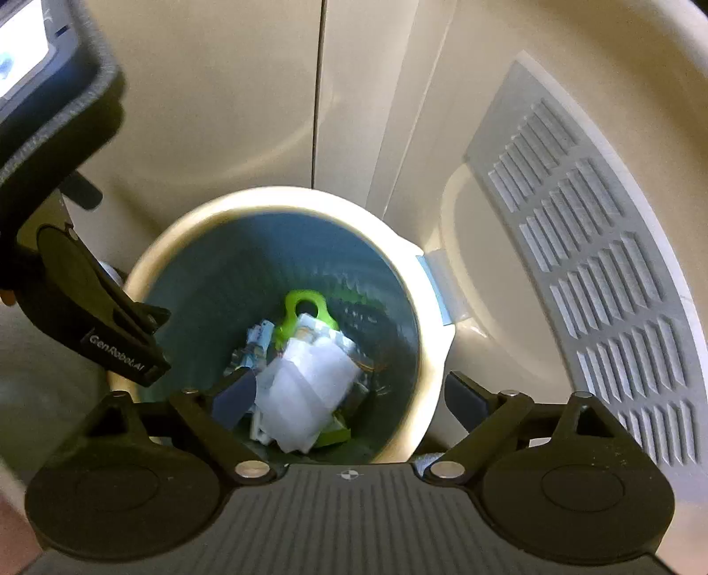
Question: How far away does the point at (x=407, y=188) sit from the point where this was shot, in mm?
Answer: 344

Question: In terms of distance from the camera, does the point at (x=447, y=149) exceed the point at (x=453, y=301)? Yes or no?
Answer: No

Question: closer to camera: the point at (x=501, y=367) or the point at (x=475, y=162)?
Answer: point at (x=475, y=162)

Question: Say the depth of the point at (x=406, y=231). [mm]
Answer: 375

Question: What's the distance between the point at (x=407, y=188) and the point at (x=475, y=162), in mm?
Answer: 125

